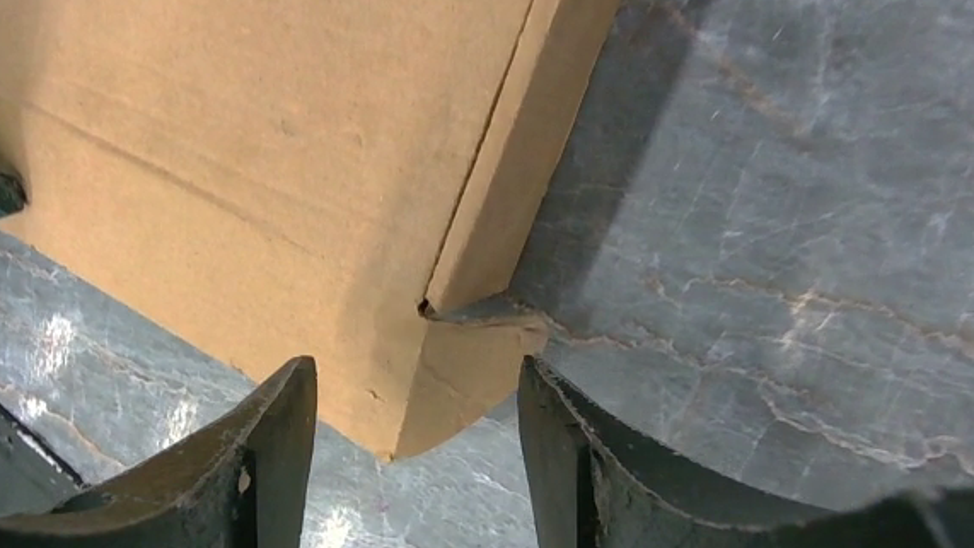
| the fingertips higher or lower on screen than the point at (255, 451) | Higher. |
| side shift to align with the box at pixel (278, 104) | 1.3 in left. |
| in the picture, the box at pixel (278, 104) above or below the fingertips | Above. |
